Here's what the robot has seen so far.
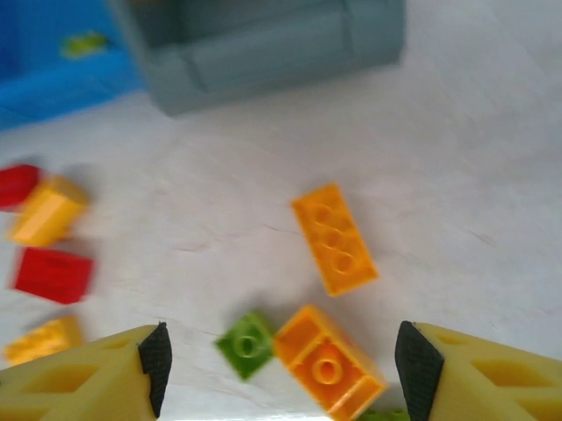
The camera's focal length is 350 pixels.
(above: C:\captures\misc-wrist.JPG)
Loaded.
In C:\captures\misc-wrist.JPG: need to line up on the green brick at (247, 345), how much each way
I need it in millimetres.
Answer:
left: 20 millimetres / down: 97 millimetres
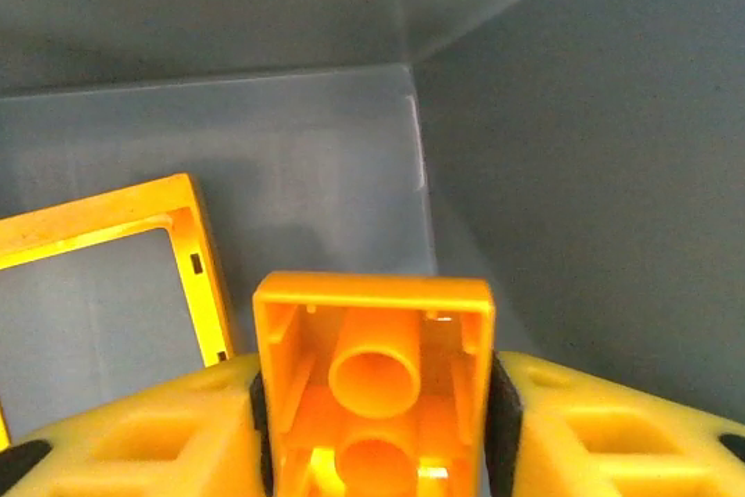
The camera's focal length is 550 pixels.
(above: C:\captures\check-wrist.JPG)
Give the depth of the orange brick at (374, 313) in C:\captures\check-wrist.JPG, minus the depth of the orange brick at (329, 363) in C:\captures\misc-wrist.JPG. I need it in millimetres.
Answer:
-110 millimetres
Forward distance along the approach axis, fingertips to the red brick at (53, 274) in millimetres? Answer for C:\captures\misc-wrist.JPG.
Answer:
128 millimetres
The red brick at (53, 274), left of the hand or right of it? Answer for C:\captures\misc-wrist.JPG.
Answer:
left
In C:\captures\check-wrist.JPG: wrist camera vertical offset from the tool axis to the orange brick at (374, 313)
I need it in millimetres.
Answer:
up: 21 millimetres
